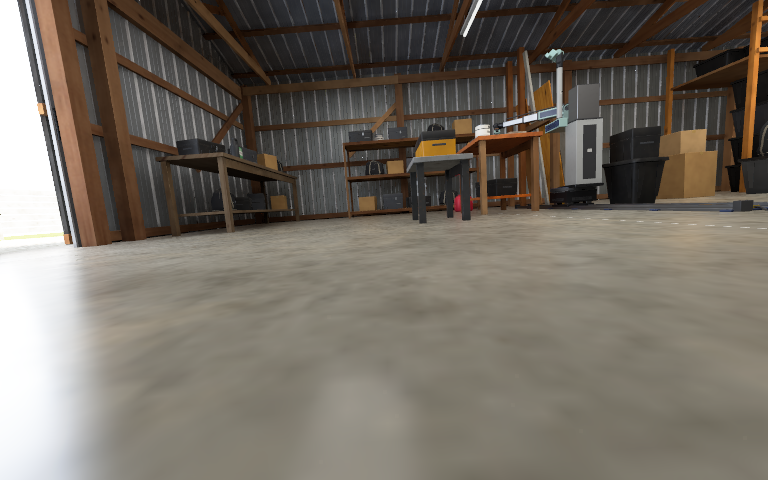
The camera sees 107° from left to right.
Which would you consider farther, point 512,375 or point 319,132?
point 319,132

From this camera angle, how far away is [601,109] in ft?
18.94

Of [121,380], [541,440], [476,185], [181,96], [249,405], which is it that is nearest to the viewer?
[541,440]

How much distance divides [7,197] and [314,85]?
1073.5 cm

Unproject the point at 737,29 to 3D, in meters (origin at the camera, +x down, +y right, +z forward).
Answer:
(-3.722, 6.250, 5.022)

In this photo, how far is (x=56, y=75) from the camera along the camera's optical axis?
2373 mm

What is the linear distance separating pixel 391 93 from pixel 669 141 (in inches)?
178.54

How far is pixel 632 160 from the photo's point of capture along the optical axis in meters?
2.77

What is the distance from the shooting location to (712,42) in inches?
212.89

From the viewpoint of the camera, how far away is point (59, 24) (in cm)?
235.6

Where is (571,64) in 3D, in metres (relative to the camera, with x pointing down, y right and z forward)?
(-3.369, 3.600, 5.453)

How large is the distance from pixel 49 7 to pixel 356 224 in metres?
3.07

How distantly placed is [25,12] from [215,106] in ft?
8.30

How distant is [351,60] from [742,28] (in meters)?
6.84

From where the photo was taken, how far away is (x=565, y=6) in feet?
14.40

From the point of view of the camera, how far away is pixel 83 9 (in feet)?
8.77

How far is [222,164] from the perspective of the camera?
3.12 metres

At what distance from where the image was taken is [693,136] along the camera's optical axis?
3818 mm

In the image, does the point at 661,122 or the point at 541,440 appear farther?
the point at 661,122

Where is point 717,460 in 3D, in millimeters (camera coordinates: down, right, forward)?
(133, 202, 172)

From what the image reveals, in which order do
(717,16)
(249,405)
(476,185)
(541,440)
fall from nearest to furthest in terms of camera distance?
(541,440)
(249,405)
(476,185)
(717,16)

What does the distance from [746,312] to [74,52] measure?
13.611 ft

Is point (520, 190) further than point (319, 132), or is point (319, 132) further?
point (319, 132)
